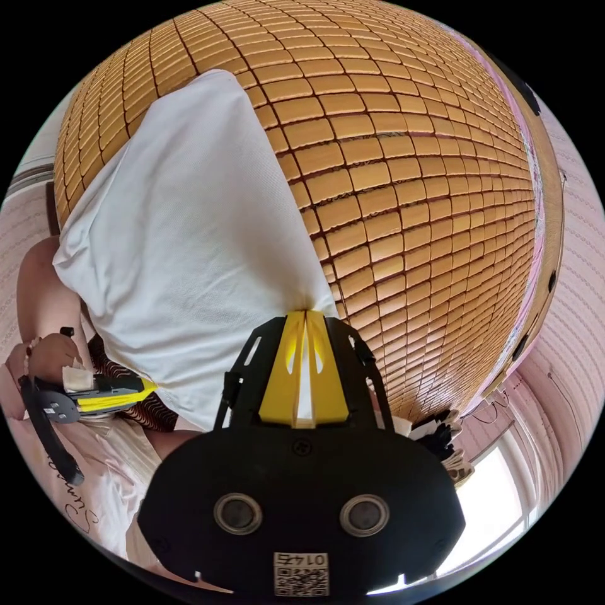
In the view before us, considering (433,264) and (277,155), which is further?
(433,264)

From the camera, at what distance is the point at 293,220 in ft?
0.389

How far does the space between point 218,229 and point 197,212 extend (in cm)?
2.2

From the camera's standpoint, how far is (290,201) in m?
0.111

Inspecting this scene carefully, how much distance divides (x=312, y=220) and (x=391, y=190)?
0.248 ft

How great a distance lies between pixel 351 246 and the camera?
13.8cm

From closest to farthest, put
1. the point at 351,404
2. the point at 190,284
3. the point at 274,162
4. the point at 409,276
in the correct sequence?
the point at 351,404 < the point at 274,162 < the point at 190,284 < the point at 409,276

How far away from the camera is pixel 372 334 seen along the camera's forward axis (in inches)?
7.46

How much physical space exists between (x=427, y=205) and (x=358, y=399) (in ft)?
0.580

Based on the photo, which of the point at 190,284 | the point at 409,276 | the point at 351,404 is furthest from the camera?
the point at 409,276

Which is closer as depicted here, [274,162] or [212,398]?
[274,162]

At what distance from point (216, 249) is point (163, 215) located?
0.054 metres

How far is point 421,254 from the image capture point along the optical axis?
15.1 cm

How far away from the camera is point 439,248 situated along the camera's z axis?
0.492ft

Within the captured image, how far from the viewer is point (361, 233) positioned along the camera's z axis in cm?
13.4

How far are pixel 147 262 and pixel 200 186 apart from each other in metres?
0.080

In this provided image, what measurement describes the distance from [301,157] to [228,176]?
0.175 feet

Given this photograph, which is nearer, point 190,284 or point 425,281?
point 190,284

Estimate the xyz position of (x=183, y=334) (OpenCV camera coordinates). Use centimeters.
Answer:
(-12.0, 2.7, 15.0)

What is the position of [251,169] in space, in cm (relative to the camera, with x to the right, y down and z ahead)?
(-3.6, -9.5, 9.7)

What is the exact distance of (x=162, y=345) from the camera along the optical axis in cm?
15.3

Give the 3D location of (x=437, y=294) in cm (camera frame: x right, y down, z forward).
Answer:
(16.3, -1.6, 17.8)

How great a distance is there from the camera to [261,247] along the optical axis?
12.6 cm
